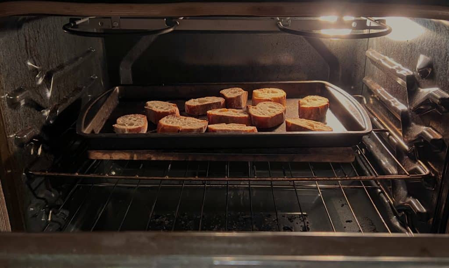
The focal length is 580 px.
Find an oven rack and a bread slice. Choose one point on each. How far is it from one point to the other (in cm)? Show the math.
Oven rack: at (201, 168), depth ≈ 93.1 cm
Bread slice: at (181, 125), depth ≈ 84.9 cm
Gap in the image plane ≈ 7.3 cm
Depth gap = 93.1 − 84.9 = 8.2 cm
Straight-line distance = √(gap in the image plane² + depth gap²) = √(7.3² + 8.2²) = 11.0 cm
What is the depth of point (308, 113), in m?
0.882
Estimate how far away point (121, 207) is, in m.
0.844
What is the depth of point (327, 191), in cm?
88.0
